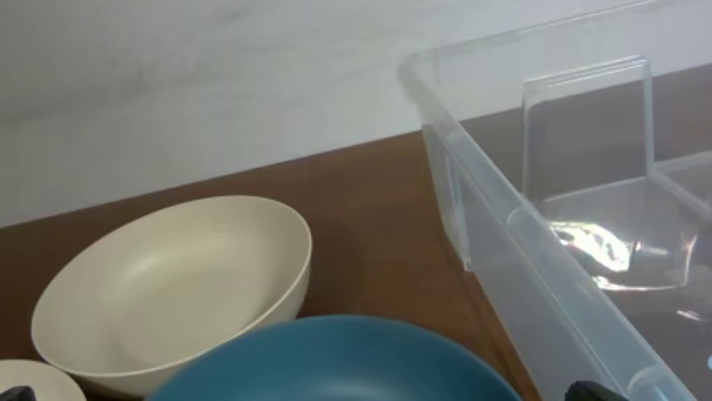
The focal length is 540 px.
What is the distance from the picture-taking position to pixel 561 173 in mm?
446

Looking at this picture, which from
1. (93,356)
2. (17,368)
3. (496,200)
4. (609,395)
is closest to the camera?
(609,395)

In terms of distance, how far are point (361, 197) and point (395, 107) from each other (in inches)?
5.82

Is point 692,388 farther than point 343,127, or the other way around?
point 343,127

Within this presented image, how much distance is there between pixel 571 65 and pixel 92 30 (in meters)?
0.448

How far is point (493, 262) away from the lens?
0.317 meters

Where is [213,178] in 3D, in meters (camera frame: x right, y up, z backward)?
(-0.166, 0.025, -0.619)

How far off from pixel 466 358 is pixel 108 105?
1.571 ft

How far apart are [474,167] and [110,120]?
1.516ft

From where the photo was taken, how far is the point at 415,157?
568 millimetres

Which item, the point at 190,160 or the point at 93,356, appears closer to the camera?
the point at 93,356

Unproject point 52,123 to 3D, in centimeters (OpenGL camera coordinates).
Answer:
(-33.4, 8.4, -56.9)

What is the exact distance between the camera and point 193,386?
0.279m

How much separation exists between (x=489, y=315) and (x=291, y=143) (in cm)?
34.3

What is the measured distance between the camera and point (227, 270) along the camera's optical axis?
438mm

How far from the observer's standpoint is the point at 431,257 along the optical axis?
0.412m

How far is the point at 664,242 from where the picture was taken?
379 millimetres

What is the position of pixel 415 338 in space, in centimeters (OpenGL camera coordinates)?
(3.0, -7.2, -28.2)

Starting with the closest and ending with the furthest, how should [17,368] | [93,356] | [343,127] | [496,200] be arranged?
1. [496,200]
2. [17,368]
3. [93,356]
4. [343,127]

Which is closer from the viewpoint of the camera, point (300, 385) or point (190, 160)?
point (300, 385)

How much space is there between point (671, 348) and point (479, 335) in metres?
0.100

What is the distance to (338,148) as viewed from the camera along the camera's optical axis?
0.627 m

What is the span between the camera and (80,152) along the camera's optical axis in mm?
587
